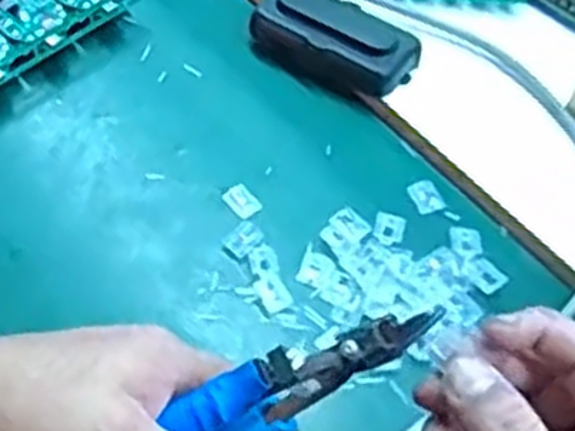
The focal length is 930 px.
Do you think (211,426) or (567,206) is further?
(567,206)

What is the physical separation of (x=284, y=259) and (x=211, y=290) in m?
0.05

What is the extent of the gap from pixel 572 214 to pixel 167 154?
23.5cm

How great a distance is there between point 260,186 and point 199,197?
0.04 meters

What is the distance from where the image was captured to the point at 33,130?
0.60 meters

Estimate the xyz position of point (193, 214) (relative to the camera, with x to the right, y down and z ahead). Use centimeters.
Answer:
(-5.8, 0.0, 57.8)

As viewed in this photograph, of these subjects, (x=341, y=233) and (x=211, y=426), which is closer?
(x=211, y=426)

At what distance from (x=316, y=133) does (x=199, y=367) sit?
24.3 centimetres

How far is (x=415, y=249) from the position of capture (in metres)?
0.57

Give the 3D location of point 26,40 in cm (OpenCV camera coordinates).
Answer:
(-17.7, -12.1, 61.9)

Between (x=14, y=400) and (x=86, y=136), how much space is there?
270mm

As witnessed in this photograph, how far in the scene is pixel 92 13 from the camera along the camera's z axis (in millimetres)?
638

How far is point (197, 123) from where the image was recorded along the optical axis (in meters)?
0.62

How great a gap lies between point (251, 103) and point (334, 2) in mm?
90

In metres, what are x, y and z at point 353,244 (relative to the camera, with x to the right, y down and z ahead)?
(0.035, 0.017, 0.571)

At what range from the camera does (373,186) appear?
0.60 meters

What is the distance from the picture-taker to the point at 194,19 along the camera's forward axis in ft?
2.18

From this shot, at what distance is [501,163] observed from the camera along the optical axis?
608mm

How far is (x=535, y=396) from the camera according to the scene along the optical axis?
415mm

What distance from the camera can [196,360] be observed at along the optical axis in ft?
1.36
